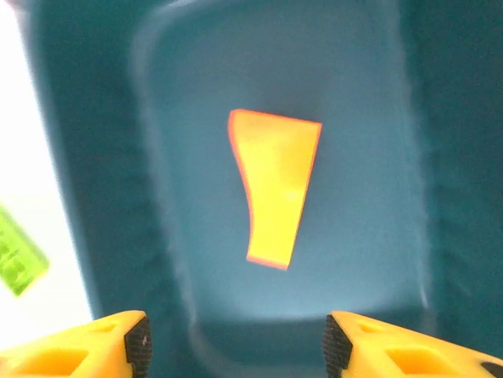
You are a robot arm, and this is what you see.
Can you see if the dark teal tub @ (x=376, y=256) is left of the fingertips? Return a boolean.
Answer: false
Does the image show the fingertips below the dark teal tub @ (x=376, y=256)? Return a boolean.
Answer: true
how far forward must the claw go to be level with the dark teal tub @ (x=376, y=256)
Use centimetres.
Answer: 7.3 centimetres
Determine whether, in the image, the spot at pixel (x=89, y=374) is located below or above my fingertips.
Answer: below
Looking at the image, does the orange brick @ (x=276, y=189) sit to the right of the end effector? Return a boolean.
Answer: true
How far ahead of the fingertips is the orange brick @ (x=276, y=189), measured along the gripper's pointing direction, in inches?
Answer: 2.5 inches
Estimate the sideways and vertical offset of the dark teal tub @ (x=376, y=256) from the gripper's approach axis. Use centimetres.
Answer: right 7.3 centimetres, then down 2.8 centimetres
